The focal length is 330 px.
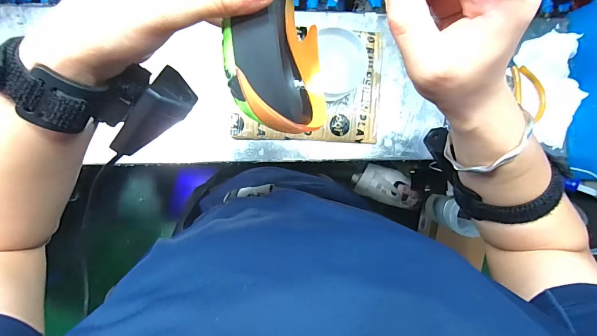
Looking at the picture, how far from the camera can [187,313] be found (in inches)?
5.91

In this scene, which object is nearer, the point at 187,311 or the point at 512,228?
the point at 187,311

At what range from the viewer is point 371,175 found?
4.056ft

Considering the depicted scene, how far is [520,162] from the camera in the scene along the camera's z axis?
0.761 ft

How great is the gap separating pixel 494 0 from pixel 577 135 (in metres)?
0.571

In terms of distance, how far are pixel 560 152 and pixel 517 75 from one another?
6.45 inches

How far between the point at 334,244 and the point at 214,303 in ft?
0.257

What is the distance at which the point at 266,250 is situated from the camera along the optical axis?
0.188 meters

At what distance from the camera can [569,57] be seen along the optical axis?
21.69 inches

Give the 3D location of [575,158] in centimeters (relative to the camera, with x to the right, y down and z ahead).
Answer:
(48.0, -1.6, 57.5)

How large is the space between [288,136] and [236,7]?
14.65 inches

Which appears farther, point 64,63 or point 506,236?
point 506,236

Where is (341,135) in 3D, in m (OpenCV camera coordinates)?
(0.070, -0.052, 0.536)

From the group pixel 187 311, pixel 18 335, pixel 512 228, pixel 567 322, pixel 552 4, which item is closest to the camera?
pixel 187 311

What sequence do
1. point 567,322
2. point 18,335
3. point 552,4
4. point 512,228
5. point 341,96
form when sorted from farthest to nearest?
1. point 552,4
2. point 341,96
3. point 512,228
4. point 567,322
5. point 18,335

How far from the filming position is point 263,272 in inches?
6.81

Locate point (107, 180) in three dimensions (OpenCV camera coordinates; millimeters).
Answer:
(-707, 46, 1229)

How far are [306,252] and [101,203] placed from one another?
4.184 ft

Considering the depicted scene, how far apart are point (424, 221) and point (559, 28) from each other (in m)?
0.837

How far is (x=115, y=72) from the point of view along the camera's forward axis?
0.192 metres

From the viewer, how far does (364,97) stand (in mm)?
530

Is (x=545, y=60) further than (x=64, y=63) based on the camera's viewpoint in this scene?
Yes

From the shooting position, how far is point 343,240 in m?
0.206
